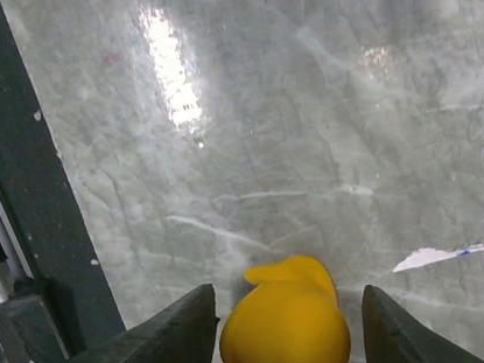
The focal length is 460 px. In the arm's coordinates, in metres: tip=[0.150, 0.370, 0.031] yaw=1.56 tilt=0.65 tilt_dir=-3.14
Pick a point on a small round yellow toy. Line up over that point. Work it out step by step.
Small round yellow toy: at (286, 335)
Going straight down, the gripper lands at: (287, 297)
Error right in the picture ≈ 0.001 m
Error up in the picture ≈ -0.001 m
Picture right, in the arm's axes = (cos(yaw), sin(yaw)) = (cos(1.56), sin(1.56)) = (0.011, 1.000)
Picture up, in the arm's axes = (-sin(yaw), cos(yaw)) = (-1.000, 0.011)
Move = error right · picture right + error up · picture up = 0.001 · (0.011, 1.000) + (-0.001) · (-1.000, 0.011) = (0.001, 0.001) m
New position = tip + move = (0.150, 0.370) + (0.001, 0.001) = (0.151, 0.371) m
Distance to move = √(0.001² + 0.001²) = 0.001 m
Lined up before the move (within 0.02 m)? 0.001 < 0.02, so yes
